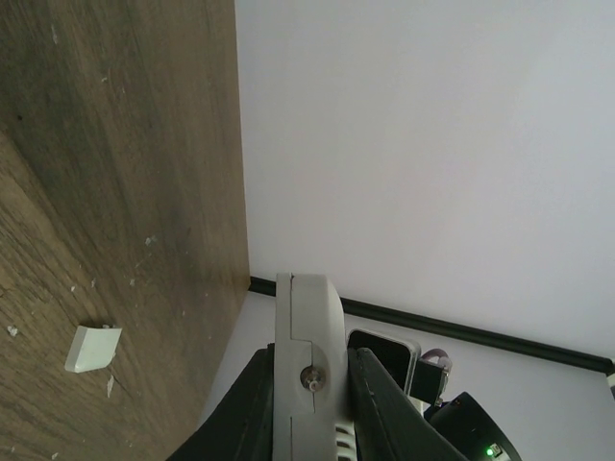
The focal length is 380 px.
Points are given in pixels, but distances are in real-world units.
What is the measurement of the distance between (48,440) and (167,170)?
255mm

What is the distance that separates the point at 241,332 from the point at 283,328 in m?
0.866

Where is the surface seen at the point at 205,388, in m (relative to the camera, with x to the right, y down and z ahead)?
(-0.204, 0.297, 0.719)

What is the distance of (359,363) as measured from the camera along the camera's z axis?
7.9 cm

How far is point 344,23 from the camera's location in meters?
0.500

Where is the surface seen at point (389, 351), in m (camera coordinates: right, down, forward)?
(0.048, 0.072, 0.231)

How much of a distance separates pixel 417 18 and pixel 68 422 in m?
0.576

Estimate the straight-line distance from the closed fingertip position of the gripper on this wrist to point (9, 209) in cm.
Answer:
21.5

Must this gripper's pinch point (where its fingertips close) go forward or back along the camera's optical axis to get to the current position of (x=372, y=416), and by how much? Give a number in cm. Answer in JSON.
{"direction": "back", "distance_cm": 3.6}

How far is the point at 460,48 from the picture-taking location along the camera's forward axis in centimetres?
49.5

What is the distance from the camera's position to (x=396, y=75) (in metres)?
0.537

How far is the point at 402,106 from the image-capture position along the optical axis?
0.570 metres

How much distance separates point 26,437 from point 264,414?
0.305m

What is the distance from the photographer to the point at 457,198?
2.211 ft

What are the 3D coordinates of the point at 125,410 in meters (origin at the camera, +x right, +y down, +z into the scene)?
(-0.204, 0.194, 0.408)

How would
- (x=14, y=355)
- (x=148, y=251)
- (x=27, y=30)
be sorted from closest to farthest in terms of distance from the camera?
(x=27, y=30)
(x=14, y=355)
(x=148, y=251)

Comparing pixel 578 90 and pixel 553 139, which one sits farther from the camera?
pixel 553 139

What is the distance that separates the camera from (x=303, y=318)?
8.2 cm

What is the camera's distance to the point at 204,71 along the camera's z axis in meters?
0.426

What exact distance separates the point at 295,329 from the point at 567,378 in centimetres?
110.8

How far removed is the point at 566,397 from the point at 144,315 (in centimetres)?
97.3

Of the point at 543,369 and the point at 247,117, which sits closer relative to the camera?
the point at 247,117

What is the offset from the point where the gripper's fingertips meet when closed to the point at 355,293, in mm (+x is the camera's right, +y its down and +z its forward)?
(108, 115, 850)

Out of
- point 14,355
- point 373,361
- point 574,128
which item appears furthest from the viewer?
point 574,128

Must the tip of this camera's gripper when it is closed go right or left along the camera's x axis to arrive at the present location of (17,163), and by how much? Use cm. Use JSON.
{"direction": "left", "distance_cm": 16.8}

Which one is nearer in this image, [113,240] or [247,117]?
[113,240]

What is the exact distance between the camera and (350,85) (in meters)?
0.562
